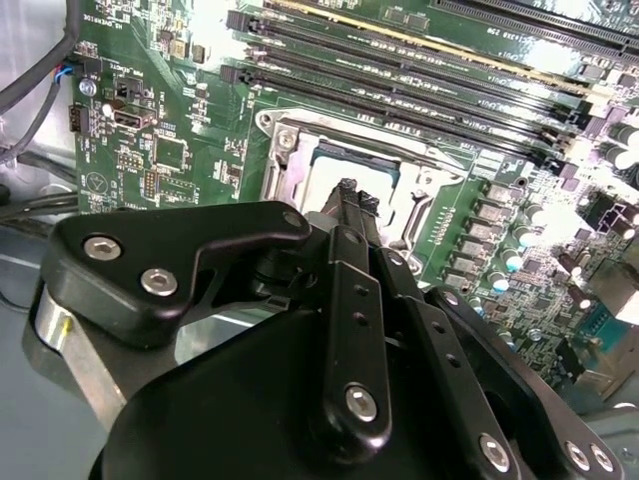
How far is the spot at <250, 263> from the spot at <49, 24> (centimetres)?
17.9 cm.
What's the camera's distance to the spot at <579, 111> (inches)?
6.3 in.
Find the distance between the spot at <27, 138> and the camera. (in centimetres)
15.8 cm.
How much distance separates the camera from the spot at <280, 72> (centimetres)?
17.5 cm.
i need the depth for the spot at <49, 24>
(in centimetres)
19.1 cm.
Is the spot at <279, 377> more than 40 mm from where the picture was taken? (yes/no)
Yes.
